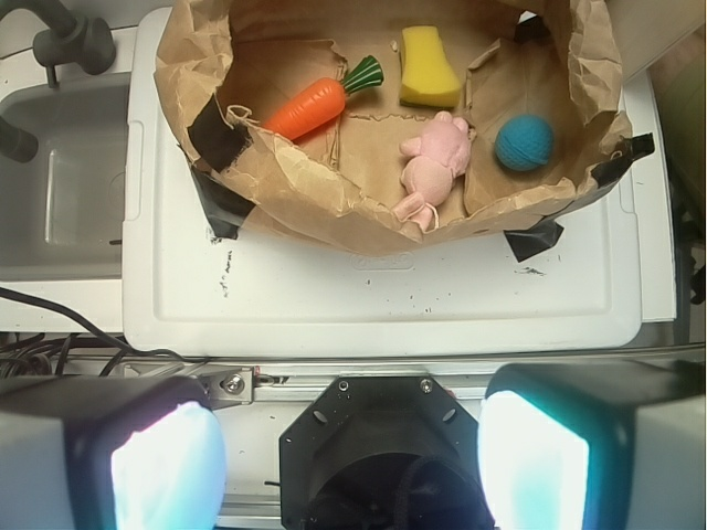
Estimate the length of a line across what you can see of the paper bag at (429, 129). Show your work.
True size: about 23.5 cm
Edge pixels: (172, 129), (630, 129)
Apparent size = 630 - 172 = 458 px
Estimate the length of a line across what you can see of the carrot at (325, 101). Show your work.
True size: about 2.9 cm
Edge pixels: (313, 83), (335, 116)
Apparent size = sqrt((335 - 313)^2 + (116 - 83)^2) = 40 px
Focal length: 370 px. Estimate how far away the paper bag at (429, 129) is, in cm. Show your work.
Depth = focal length * true size / apparent size = 370 * 23.5 / 458 = 19.0 cm
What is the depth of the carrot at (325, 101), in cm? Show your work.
Depth = focal length * true size / apparent size = 370 * 2.9 / 40 = 26.8 cm
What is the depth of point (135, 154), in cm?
29.2
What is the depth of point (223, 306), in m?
0.287
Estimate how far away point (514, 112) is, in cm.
28.8
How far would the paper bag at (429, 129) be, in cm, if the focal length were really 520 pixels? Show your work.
Depth = focal length * true size / apparent size = 520 * 23.5 / 458 = 26.7 cm
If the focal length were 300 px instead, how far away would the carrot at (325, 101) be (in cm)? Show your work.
Depth = focal length * true size / apparent size = 300 * 2.9 / 40 = 21.8 cm
